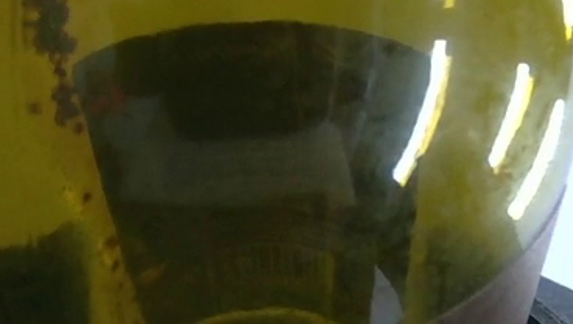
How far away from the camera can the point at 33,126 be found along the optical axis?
0.059m

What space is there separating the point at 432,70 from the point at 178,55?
0.022m

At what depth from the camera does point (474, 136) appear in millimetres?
63

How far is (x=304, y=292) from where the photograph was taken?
2.40 inches

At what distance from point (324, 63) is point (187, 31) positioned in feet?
0.039

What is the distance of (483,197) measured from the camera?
6.5 centimetres

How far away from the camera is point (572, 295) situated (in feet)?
0.361

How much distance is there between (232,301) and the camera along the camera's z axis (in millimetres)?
61

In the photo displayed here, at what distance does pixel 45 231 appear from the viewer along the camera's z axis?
0.061 metres

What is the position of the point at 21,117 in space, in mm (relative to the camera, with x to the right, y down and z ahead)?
(-24, -4, 59)

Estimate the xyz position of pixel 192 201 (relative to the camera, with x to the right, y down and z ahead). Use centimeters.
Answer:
(-0.8, 0.3, 5.9)

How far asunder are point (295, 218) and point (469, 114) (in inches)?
0.73

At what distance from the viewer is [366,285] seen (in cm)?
6.2

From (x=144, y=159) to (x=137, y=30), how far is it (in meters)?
0.011

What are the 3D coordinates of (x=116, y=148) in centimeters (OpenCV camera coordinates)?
(-1.5, -0.1, 5.8)

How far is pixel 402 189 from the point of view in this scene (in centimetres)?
6.1
